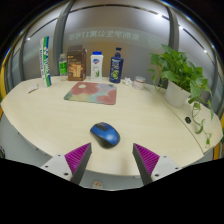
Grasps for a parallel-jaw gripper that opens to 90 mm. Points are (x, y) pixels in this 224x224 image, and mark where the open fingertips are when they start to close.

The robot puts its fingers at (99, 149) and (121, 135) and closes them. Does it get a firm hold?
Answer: Yes

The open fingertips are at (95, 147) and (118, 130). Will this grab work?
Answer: Yes

